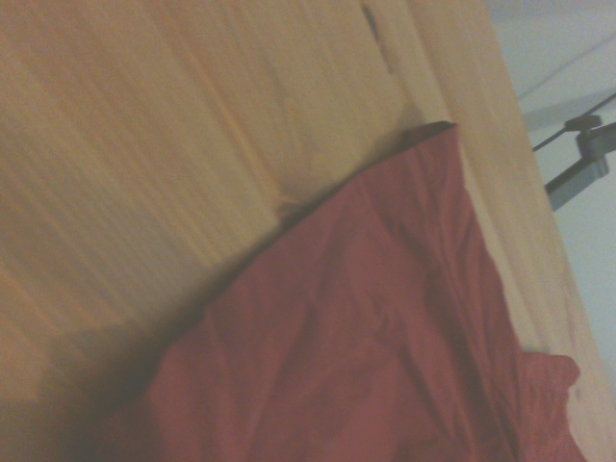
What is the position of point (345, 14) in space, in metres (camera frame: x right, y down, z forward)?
(0.019, -0.104, 0.273)

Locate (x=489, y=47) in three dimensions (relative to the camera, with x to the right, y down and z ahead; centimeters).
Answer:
(14.7, -15.3, 47.0)

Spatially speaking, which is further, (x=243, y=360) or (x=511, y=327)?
(x=511, y=327)

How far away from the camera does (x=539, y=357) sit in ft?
1.466

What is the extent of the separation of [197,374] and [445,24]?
0.315m

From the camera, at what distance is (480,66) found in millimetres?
443

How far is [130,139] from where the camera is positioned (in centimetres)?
15.9

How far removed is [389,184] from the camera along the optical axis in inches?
10.67

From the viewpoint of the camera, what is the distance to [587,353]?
630 mm

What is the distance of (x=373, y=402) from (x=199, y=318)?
99mm

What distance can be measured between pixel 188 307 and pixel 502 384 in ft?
0.776

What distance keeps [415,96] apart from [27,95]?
0.772 ft

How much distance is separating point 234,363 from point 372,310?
8.6 centimetres

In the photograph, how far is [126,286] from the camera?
151 millimetres

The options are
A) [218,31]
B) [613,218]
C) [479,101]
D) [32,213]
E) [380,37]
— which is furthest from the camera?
[613,218]

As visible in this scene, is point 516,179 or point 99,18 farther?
point 516,179

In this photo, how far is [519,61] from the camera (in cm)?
75.4

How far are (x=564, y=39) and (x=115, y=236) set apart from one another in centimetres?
72.7

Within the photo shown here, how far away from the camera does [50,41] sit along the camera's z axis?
0.144 metres

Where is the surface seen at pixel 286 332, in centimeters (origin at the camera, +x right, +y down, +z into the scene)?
(-0.6, 3.2, 19.6)

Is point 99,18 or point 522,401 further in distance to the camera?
point 522,401

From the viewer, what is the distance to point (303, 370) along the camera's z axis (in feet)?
0.660

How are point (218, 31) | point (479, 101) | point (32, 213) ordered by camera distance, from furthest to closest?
1. point (479, 101)
2. point (218, 31)
3. point (32, 213)
